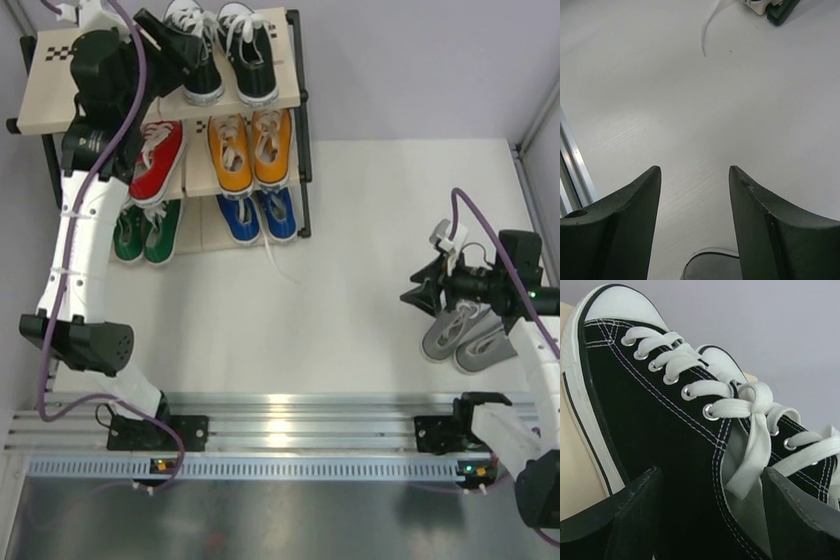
the point at 808,477 distance from viewpoint ... 18.8 centimeters
the point at 759,284 depth ... 37.8 centimeters
deeper object, the point at 786,344 vs the point at 645,532 ... the point at 786,344
